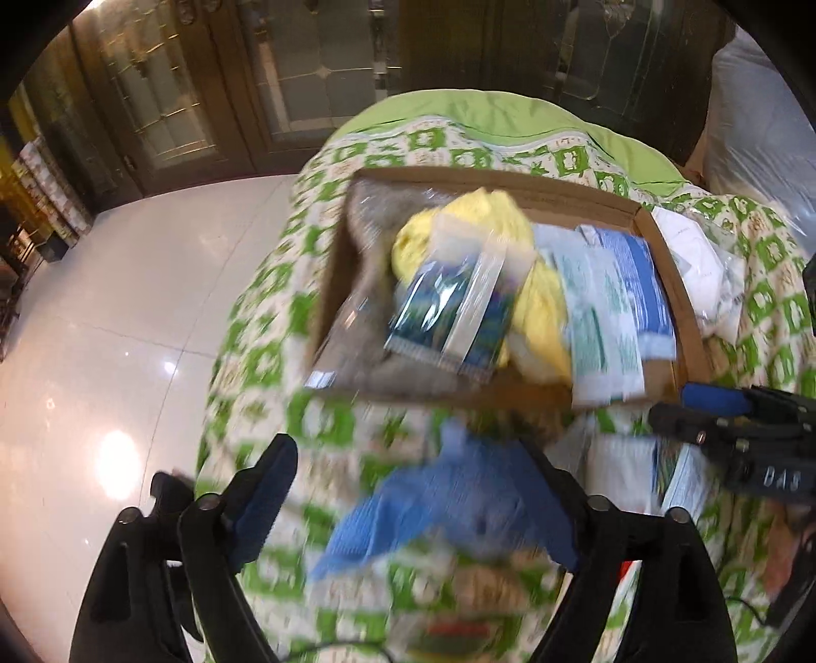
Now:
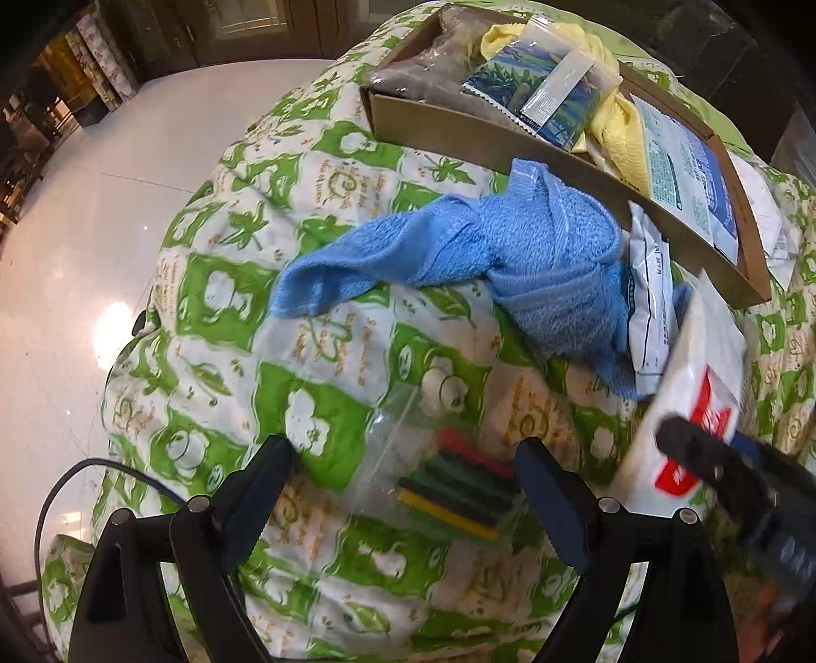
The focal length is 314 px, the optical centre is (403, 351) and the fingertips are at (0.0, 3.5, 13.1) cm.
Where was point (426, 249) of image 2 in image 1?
[393, 527]
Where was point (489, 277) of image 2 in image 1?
[440, 521]
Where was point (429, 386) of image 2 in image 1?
[417, 593]
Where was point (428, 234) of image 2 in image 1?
[392, 516]
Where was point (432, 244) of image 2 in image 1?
[396, 522]
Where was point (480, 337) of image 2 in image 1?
[443, 560]
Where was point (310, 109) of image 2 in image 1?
[265, 372]
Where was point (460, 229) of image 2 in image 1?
[412, 503]
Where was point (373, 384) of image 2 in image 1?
[383, 601]
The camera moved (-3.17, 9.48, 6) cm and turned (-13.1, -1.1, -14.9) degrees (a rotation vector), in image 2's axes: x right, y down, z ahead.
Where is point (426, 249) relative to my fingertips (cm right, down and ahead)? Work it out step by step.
Match in image 1: (393, 527)
Lens distortion: too large to triangulate
Estimated depth ≈ 11.2 cm
Right of the camera ≈ 0.9 cm
Down from the camera ≈ -3.8 cm
From the fingertips = (right, down, depth) − fingertips = (0.9, -3.8, 11.2) − (0.0, 3.5, 13.1) = (0.9, -7.3, -1.9) cm
If I closed now, would that point be between the fingertips? no
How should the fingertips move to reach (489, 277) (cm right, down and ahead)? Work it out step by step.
Match in image 1: (440, 521)
Lens distortion: too large to triangulate
Estimated depth ≈ 12.3 cm
Right of the camera ≈ 3.5 cm
Down from the camera ≈ -3.0 cm
From the fingertips = (right, down, depth) − fingertips = (3.5, -3.0, 12.3) − (0.0, 3.5, 13.1) = (3.5, -6.5, -0.8) cm
If I closed now, would that point be between the fingertips? no
